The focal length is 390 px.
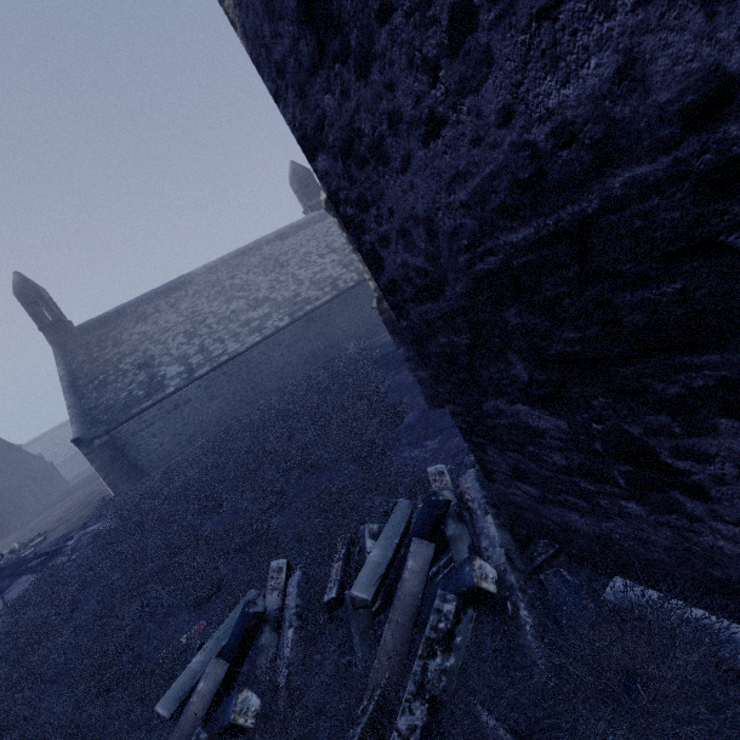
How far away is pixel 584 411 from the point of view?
2.05m

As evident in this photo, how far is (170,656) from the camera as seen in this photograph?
4.07m

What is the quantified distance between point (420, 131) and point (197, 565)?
634 centimetres

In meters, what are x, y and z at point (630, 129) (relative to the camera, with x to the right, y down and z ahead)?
(0.82, -0.76, 1.23)

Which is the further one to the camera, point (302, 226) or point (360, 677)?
point (302, 226)

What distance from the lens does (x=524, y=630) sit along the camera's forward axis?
2.29 meters

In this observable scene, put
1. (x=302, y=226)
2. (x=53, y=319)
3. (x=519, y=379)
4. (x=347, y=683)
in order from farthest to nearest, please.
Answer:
(x=302, y=226), (x=53, y=319), (x=347, y=683), (x=519, y=379)

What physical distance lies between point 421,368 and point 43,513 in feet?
121

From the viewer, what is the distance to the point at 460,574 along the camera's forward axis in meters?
2.76

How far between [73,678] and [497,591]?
5384mm

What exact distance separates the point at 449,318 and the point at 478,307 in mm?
300

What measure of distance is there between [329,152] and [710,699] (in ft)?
11.5

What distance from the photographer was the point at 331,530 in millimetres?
4308

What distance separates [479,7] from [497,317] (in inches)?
51.4

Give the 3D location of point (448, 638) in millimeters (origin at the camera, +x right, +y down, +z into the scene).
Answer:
(475, 1638, 2391)

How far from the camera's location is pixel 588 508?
2.49 m

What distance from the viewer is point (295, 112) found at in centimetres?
259

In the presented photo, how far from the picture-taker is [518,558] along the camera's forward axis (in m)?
2.97

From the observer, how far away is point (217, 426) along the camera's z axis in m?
20.2

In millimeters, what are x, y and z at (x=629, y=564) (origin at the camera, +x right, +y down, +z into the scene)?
(1648, 1240, 2514)

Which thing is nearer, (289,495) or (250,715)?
(250,715)

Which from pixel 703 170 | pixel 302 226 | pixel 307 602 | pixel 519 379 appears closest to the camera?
pixel 703 170

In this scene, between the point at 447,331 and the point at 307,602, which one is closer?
the point at 447,331
